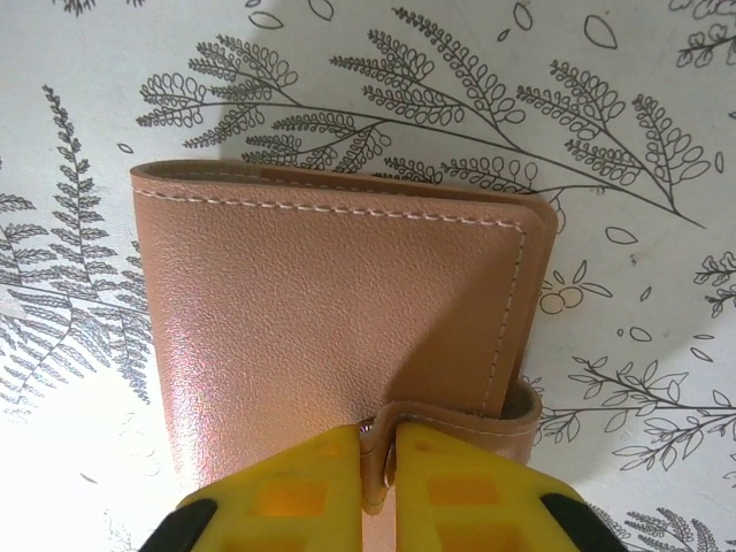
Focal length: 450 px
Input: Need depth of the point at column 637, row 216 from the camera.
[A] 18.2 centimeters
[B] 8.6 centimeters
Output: [B]
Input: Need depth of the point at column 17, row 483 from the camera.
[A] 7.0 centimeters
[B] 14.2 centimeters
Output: [B]
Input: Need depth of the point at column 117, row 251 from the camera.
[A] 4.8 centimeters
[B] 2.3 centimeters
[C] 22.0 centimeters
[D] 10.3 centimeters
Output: [D]
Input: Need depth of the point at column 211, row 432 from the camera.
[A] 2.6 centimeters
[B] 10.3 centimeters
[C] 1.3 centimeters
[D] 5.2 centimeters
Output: [B]
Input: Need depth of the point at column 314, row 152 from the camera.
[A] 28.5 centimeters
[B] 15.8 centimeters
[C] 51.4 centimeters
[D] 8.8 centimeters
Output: [D]
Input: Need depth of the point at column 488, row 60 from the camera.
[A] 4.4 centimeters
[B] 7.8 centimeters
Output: [B]
